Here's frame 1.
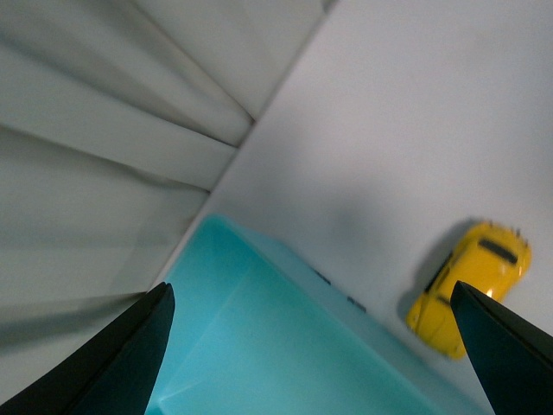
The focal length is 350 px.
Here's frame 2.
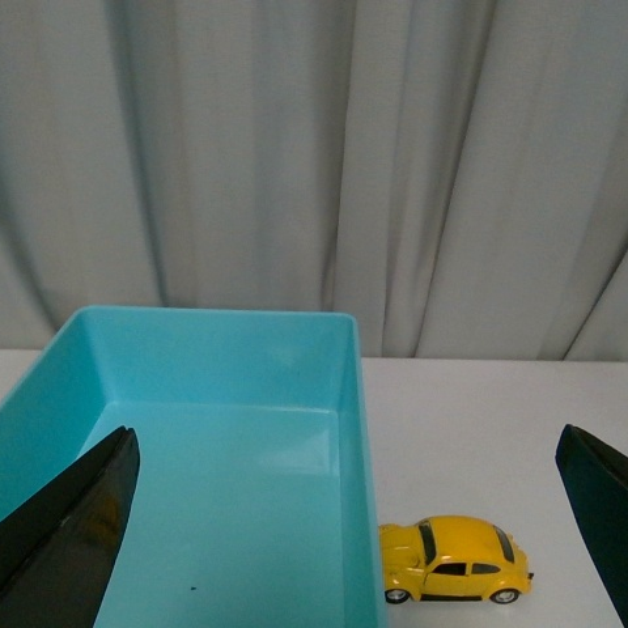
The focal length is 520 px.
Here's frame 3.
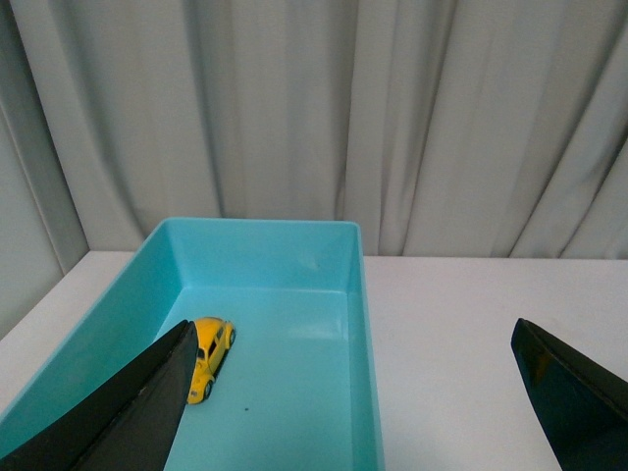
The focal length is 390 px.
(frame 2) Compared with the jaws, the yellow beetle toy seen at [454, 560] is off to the right.
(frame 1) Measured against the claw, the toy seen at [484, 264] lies right.
